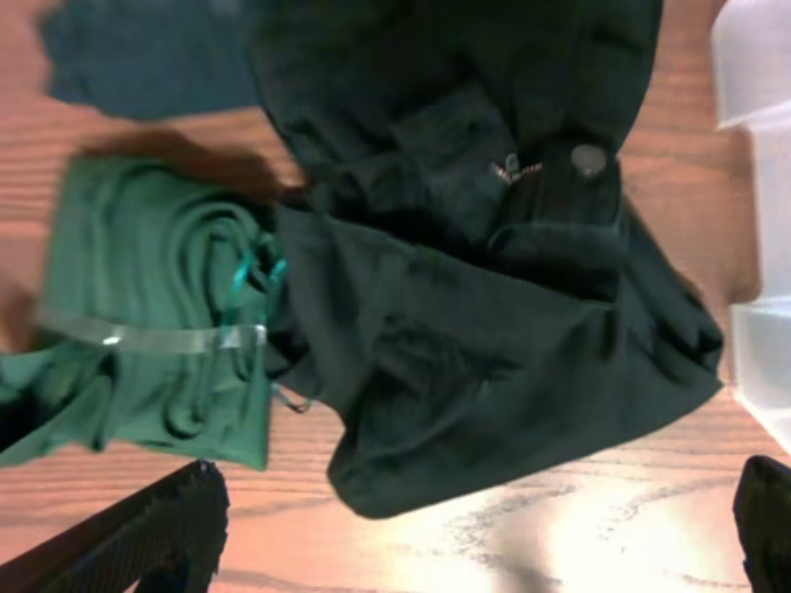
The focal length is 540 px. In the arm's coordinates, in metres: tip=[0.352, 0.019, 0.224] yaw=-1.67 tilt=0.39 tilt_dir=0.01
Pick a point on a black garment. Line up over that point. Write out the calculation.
Black garment: pixel (506, 343)
Going straight down, the gripper lands at: (481, 343)
Offset right in the picture ≈ 0.012 m
Offset up in the picture ≈ 0.000 m
Picture right, in the arm's axes = (cos(yaw), sin(yaw)) = (cos(-1.67), sin(-1.67)) = (-0.099, -0.995)
Picture up, in the arm's axes = (-sin(yaw), cos(yaw)) = (0.995, -0.099)
Move = offset right × picture right + offset up × picture up = 0.012 × (-0.099, -0.995) + 0.000 × (0.995, -0.099) = (-0.001, -0.012) m
Target = tip + move = (0.352, 0.019) + (-0.001, -0.012) = (0.351, 0.007) m
Distance to move = √((-0.001)² + (-0.012)²) = 0.012 m
Lined up already (within 0.02 m)? 0.012 < 0.02, so yes
